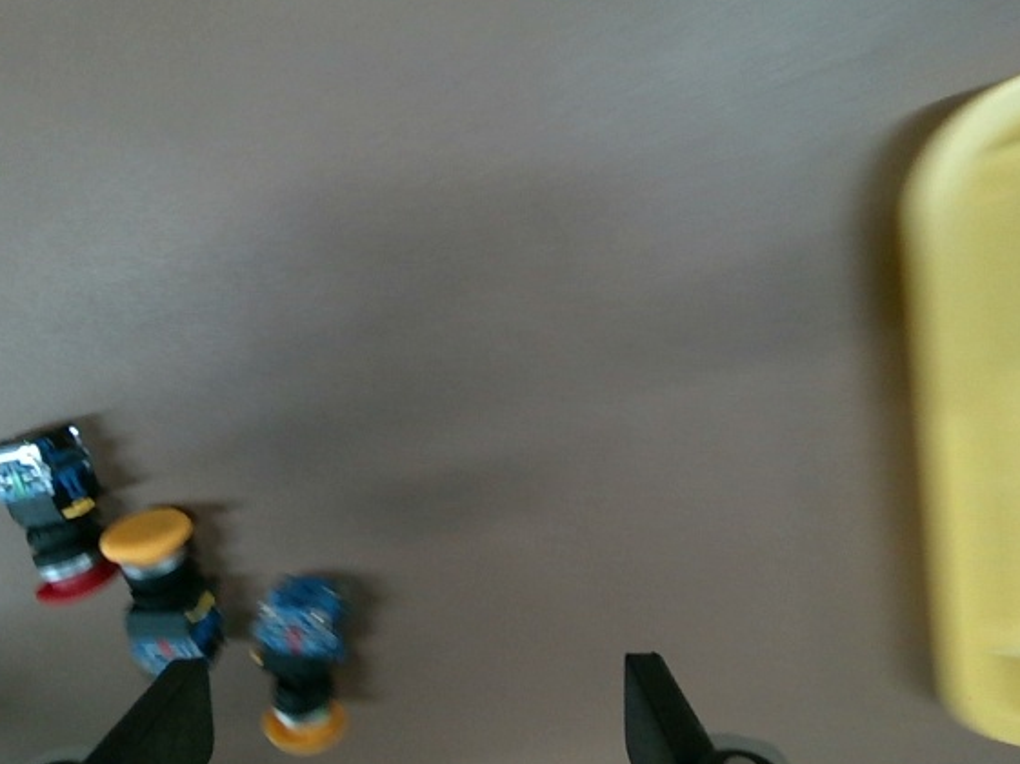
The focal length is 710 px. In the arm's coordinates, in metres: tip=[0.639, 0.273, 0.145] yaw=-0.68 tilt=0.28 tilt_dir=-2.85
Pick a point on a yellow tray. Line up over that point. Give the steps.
Yellow tray: at (971, 210)
Going straight down, the gripper lands at: (490, 436)
Offset right in the picture ~ 0.169 m
Offset up in the picture ~ 0.094 m
Picture right, in the arm's axes = (cos(yaw), sin(yaw)) = (cos(-0.68), sin(-0.68)) = (0.778, -0.629)
Picture up, in the arm's axes = (-sin(yaw), cos(yaw)) = (0.629, 0.778)
Move = offset right * picture right + offset up * picture up = 0.169 * (0.778, -0.629) + 0.094 * (0.629, 0.778) = (0.191, -0.033) m
Goal = tip + move = (0.639, 0.273) + (0.191, -0.033) = (0.830, 0.240) m
Length of the move = sqrt(0.191**2 + (-0.033)**2) = 0.194 m
Lined up before the move (within 0.02 m)? 0.194 >= 0.02, so no
